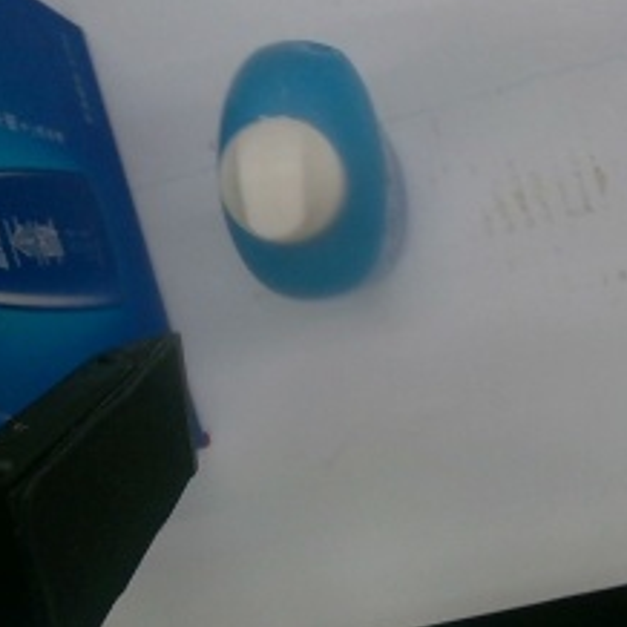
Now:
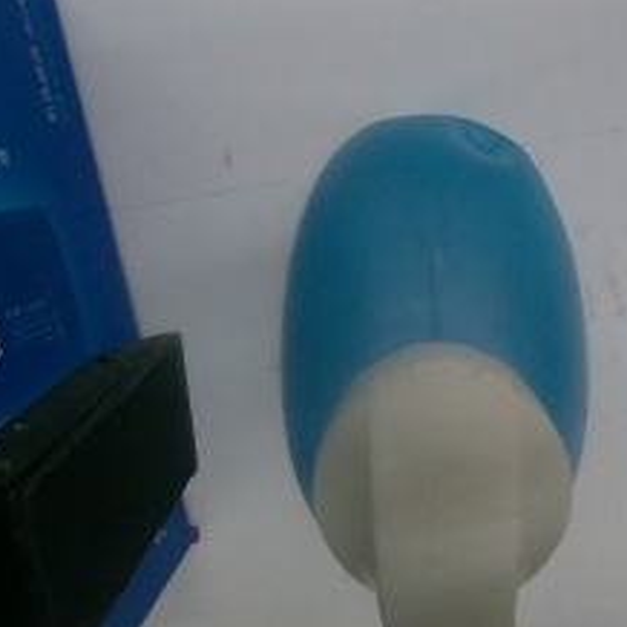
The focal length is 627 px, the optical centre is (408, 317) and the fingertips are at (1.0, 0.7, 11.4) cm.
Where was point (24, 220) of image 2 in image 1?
[74, 178]
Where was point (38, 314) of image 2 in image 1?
[86, 240]
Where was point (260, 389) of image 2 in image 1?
[245, 314]
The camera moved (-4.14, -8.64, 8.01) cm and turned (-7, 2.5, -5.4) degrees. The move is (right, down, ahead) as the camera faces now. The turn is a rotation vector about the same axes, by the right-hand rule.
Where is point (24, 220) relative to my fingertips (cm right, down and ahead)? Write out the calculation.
In image 1: (74, 178)
Lens distortion: small
Corrected for the turn = (74, 178) rotated by (7, -2.5, 5.4) degrees = (43, 56)
Shift in y = 56 - 220 = -164 px
Pixels from centre = 56 - 317 = -261 px
Depth = (focal length * move down - pixels from centre * move ahead) / shift = (627 * (-8.64) - (-261) * 8.01) / (-164) = (-5417.28 - (-2090.61)) / (-164) = -3326.67 / (-164) = 20.3 cm
Right of the camera ~ -12.6 cm
Down from the camera ~ -3.2 cm
Offset = (right, down, depth) - fingertips = (-12.6, -3.2, 20.3) - (1.0, 0.7, 11.4) = (-13.6, -3.9, 8.9) cm
Between the fingers? no
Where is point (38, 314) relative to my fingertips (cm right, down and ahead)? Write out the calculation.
In image 1: (86, 240)
Lens distortion: small
Corrected for the turn = (86, 240) rotated by (7, -2.5, 5.4) degrees = (54, 125)
Shift in y = 125 - 314 = -189 px
Pixels from centre = 125 - 317 = -192 px
Depth = (focal length * move down - pixels from centre * move ahead) / shift = (627 * (-8.64) - (-192) * 8.01) / (-189) = (-5417.28 - (-1537.92)) / (-189) = -3879.36 / (-189) = 20.5 cm
Right of the camera = (x - centre x) * depth / focal length = (38 - 408) * 20.5 / 627 = -12.1 cm
Down from the camera = (y - centre y) * depth / focal length = (314 - 317) * 20.5 / 627 = -0.1 cm
Offset = (right, down, depth) - fingertips = (-12.1, -0.1, 20.5) - (1.0, 0.7, 11.4) = (-13.1, -0.8, 9.1) cm
Between the fingers? no
